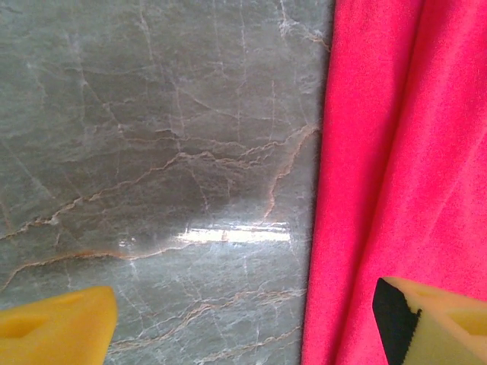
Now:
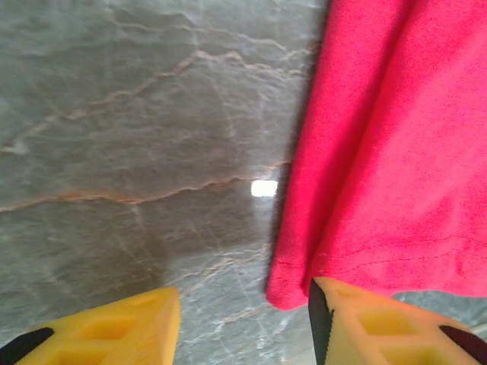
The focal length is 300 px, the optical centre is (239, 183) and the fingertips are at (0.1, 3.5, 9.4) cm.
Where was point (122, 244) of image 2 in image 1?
[120, 291]
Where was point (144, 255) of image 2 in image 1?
[137, 300]
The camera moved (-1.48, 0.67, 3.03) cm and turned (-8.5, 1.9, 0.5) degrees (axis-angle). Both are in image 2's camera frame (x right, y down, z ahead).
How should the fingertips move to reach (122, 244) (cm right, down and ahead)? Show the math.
Same point in image 1: (120, 291)
Lens distortion: small
Corrected for the turn = (120, 291) rotated by (8.5, -1.9, -0.5) degrees = (114, 245)
Parallax in x = 114 − 122 = -8 px, too small to triangulate
Estimated depth ≈ 8.9 cm
Right of the camera = (x − centre x) × depth / focal length = (122 − 239) × 8.9 / 300 = -3.5 cm
Down from the camera = (y − centre y) × depth / focal length = (244 − 183) × 8.9 / 300 = 1.8 cm
From the fingertips = (right, down, depth) − fingertips = (-3.5, 1.8, 8.9) − (0.1, 3.5, 9.4) = (-3.6, -1.7, -0.5) cm
Between the fingers? maybe
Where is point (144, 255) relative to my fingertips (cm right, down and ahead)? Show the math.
Same point in image 1: (137, 300)
Lens distortion: small
Corrected for the turn = (137, 300) rotated by (8.5, -1.9, -0.5) degrees = (131, 253)
Parallax in x = 131 − 144 = -13 px
Pixels from centre = 131 − 239 = -108 px
Depth = (focal length × move right − pixels from centre × move ahead) / parallax = (300 × (-1.48) − (-108) × 3.03) / (-13) = (-444 − (-327.24)) / (-13) = -116.76 / (-13) = 9.0 cm
Right of the camera = (x − centre x) × depth / focal length = (144 − 239) × 9.0 / 300 = -2.9 cm
Down from the camera = (y − centre y) × depth / focal length = (255 − 183) × 9.0 / 300 = 2.2 cm
From the fingertips = (right, down, depth) − fingertips = (-2.9, 2.2, 9.0) − (0.1, 3.5, 9.4) = (-3.0, -1.3, -0.4) cm
Between the fingers? maybe
